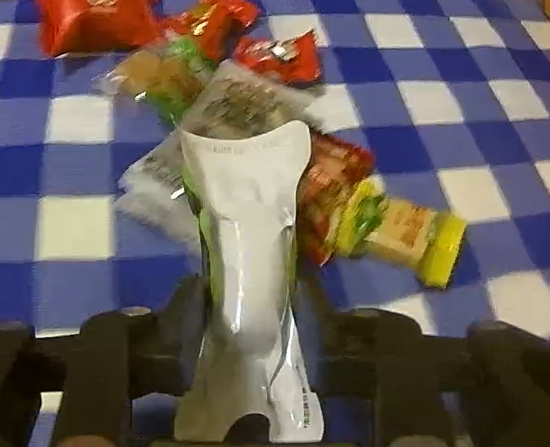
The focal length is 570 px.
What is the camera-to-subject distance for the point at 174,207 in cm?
19.5

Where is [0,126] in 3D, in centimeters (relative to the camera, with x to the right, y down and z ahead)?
(-11.8, -3.9, 22.2)

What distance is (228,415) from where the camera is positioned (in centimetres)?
13.7

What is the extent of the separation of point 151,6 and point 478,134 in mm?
182

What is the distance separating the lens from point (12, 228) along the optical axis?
0.197 meters

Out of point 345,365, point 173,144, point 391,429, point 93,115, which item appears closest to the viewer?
point 391,429

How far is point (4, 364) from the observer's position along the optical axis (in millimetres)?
79

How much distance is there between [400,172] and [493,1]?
176mm

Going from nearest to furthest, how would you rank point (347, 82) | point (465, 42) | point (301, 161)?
point (301, 161)
point (347, 82)
point (465, 42)

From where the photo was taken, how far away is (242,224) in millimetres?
160

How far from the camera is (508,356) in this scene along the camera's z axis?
0.280 ft

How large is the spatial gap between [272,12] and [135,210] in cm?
14.9

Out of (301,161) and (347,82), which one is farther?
(347,82)

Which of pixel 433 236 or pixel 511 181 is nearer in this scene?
pixel 433 236

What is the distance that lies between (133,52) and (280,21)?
0.083 metres

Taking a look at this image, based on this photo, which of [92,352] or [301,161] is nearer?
[92,352]

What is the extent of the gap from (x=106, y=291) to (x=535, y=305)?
16.1 cm

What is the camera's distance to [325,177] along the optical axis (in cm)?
22.0

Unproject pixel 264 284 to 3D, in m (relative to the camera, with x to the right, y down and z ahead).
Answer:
(-0.003, 0.016, 0.151)

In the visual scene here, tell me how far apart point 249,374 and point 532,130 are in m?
0.201

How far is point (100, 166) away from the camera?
0.721 feet

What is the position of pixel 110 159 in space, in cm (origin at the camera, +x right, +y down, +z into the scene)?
(-6.6, -2.5, 22.3)

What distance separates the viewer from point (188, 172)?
17.6cm
